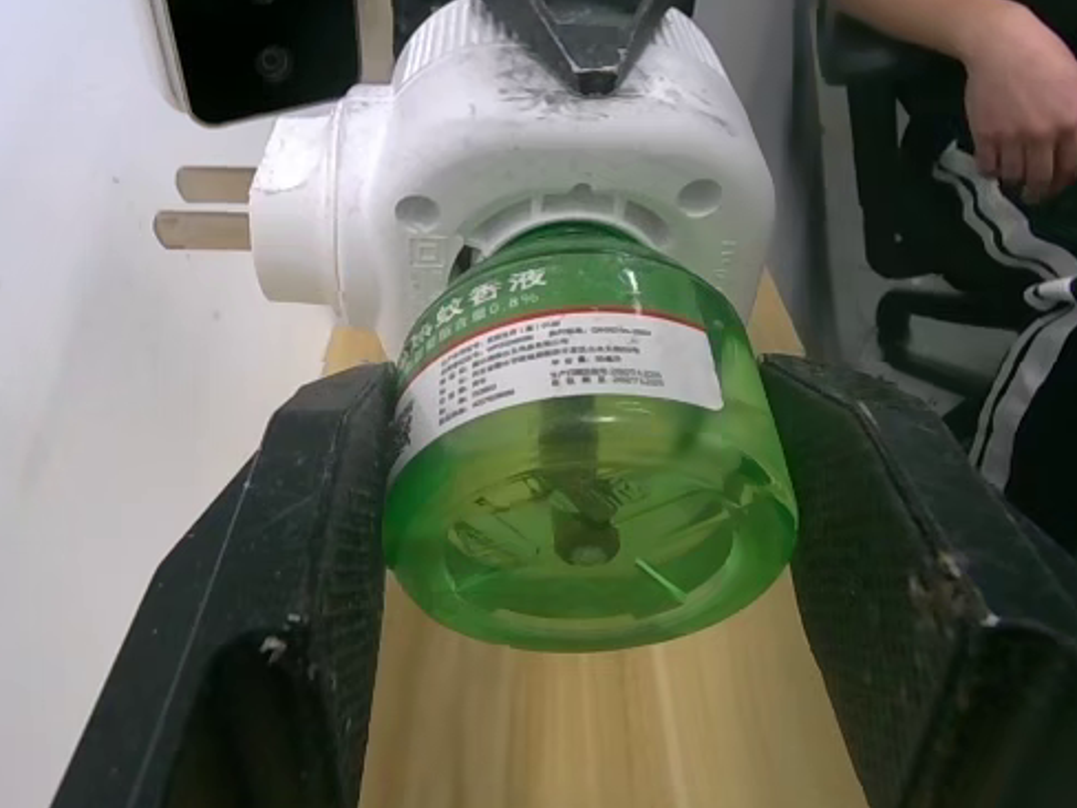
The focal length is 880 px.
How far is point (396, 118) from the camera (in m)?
0.109
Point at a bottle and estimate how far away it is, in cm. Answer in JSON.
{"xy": [590, 497], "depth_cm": 8.8}
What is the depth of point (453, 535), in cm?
8.0
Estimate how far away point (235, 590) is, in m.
0.062
